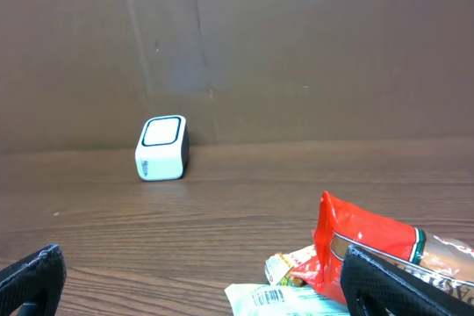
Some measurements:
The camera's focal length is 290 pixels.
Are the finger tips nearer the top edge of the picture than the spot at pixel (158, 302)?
Yes.
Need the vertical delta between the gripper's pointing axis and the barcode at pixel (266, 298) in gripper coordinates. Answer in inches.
Nudge it 4.5in down.
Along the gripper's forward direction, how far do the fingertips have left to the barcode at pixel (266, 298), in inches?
Around 3.1in forward.
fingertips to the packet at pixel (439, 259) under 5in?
No
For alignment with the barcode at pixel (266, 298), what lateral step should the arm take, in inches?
My estimate is 1.9in to the right.
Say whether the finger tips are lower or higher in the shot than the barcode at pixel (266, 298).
The finger tips are higher in the shot.
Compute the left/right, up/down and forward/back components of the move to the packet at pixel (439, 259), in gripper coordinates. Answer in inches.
The gripper should go 5.9in to the right, 2.5in down and 2.6in forward.
